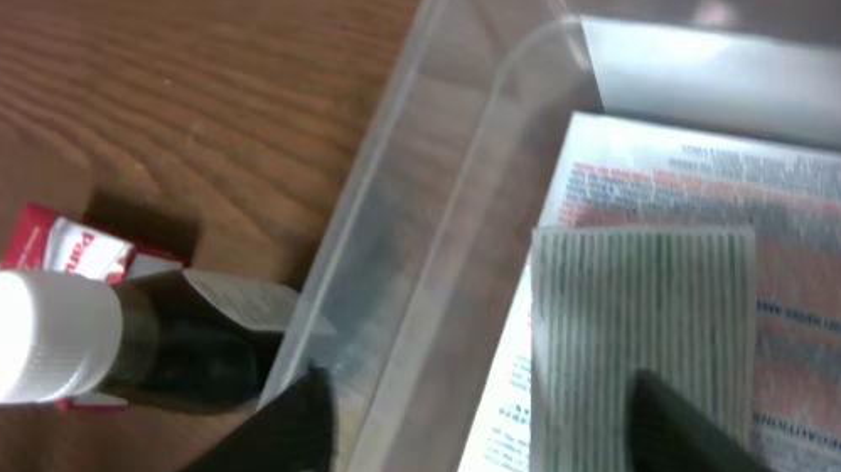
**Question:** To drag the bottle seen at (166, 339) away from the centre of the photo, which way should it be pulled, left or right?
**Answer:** left

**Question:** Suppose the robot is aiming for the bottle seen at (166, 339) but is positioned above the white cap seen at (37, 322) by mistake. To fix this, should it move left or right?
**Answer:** right

